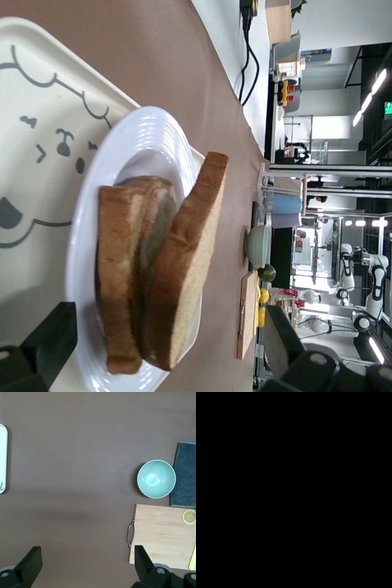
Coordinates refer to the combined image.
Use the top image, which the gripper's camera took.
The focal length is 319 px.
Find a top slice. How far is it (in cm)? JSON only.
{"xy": [187, 262], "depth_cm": 16.9}
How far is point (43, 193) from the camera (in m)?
0.182
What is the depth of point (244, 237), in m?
0.931
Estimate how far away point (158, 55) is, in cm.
32.2
